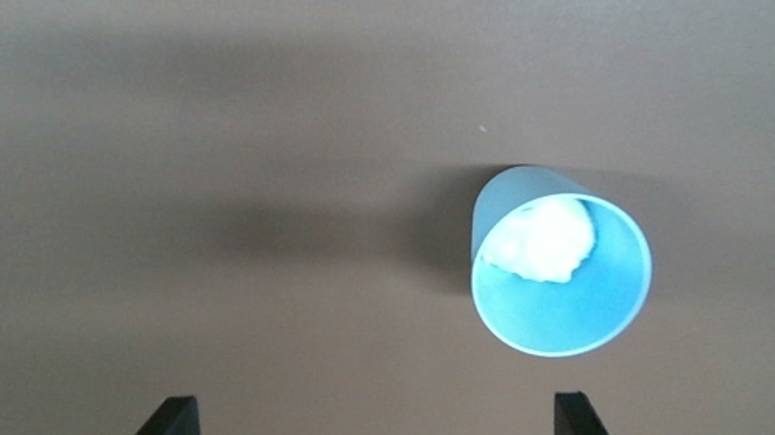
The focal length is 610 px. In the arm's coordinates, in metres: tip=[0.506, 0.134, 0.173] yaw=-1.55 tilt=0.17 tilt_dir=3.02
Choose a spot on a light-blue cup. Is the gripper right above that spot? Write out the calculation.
Light-blue cup: pixel (544, 318)
Where the gripper would land: (402, 201)
Gap right in the image ≈ 0.070 m
Gap up in the image ≈ -0.042 m
Image right, in the arm's axes = (cos(yaw), sin(yaw)) = (cos(-1.55), sin(-1.55)) = (0.021, -1.000)
Image up, in the arm's axes = (-sin(yaw), cos(yaw)) = (1.000, 0.021)
Move = gap right × image right + gap up × image up = 0.070 × (0.021, -1.000) + (-0.042) × (1.000, 0.021) = (-0.041, -0.071) m
New position = tip + move = (0.506, 0.134) + (-0.041, -0.071) = (0.465, 0.063) m
Distance to move = √((-0.041)² + (-0.071)²) = 0.082 m
Lined up (within 0.02 m)? 0.082 ≥ 0.02, so no
